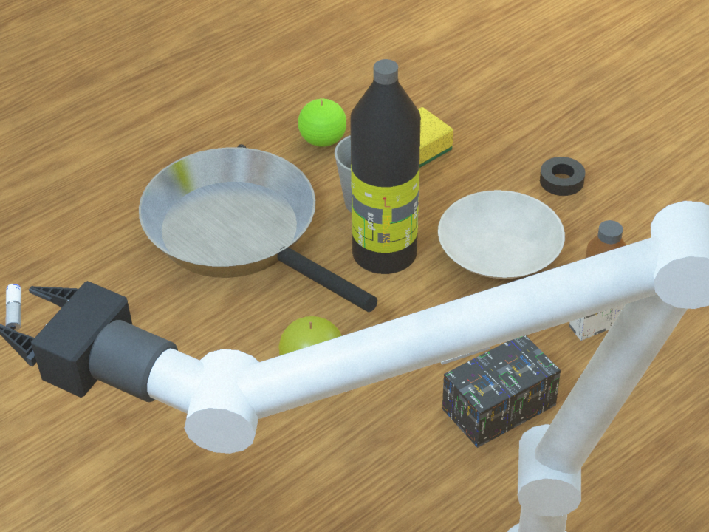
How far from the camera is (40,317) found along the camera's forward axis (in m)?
1.938

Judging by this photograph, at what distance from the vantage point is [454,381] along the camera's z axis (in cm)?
176.5

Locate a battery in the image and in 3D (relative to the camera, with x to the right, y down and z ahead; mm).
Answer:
[13,307], at (-329, 40, 1435)

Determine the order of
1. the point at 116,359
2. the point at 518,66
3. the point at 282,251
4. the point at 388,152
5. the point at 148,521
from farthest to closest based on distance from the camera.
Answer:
the point at 518,66 → the point at 282,251 → the point at 388,152 → the point at 148,521 → the point at 116,359

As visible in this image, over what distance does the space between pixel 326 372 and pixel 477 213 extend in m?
0.773

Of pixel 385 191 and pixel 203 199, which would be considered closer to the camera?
pixel 385 191

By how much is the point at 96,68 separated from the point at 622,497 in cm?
109.0

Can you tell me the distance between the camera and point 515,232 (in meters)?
2.038

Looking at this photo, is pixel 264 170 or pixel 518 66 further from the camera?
pixel 518 66

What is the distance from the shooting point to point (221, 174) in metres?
2.114

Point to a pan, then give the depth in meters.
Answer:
(236, 216), 2.065 meters

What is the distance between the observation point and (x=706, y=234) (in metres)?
1.276

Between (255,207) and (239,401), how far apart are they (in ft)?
2.570

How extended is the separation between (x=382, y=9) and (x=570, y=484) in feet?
3.739

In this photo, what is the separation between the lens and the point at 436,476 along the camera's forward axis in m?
1.749

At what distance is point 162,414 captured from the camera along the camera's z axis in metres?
1.820

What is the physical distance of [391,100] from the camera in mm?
1812

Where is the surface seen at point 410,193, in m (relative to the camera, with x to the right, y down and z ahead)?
(0.071, -0.092, 1.905)

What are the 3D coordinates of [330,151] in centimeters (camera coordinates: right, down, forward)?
(-3.5, -16.6, 216.8)
